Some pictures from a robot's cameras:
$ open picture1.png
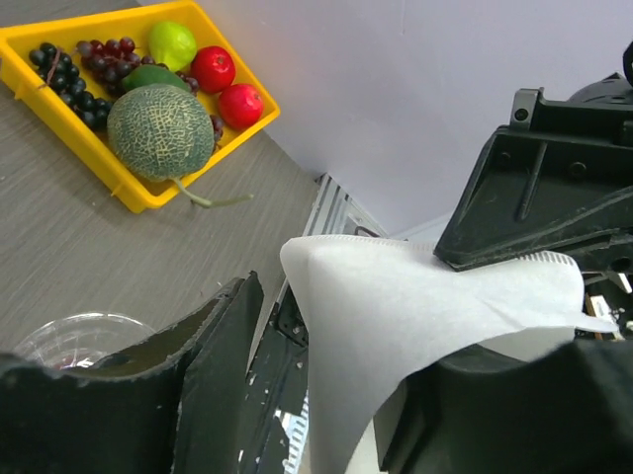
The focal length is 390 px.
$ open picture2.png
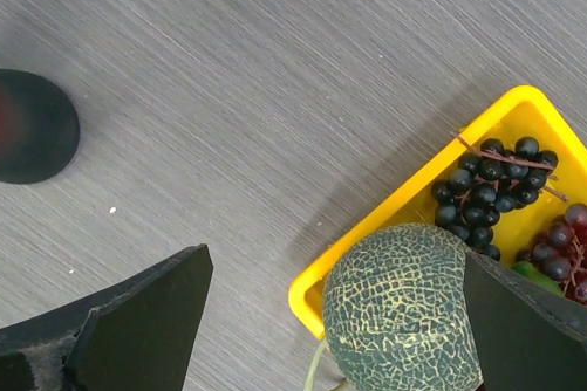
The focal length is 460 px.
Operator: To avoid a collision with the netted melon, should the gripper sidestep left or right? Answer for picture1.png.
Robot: Right.
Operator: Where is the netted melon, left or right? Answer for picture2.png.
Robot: Right.
